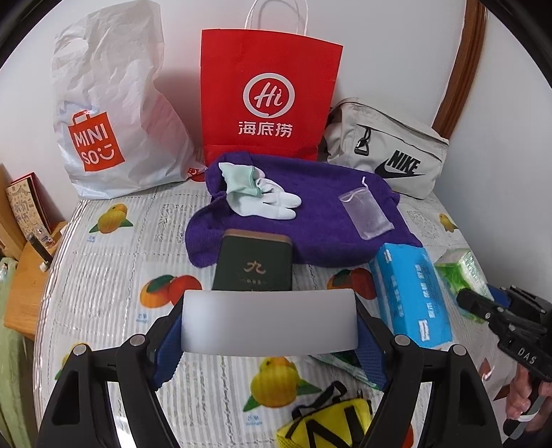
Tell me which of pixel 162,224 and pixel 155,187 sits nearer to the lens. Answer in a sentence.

In the comparison between pixel 162,224 and pixel 155,187, the closer to the camera is pixel 162,224.

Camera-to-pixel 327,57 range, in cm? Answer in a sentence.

Pixel 327,57 is at a depth of 27.9 cm.

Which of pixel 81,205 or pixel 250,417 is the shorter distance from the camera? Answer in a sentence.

Comparing pixel 81,205 and pixel 250,417, the smaller distance from the camera belongs to pixel 250,417.

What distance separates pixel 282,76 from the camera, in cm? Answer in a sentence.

The range from the camera to pixel 282,76 is 30.0 cm.

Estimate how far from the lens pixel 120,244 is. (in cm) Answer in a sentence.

Pixel 120,244 sits 26.9 cm from the camera.

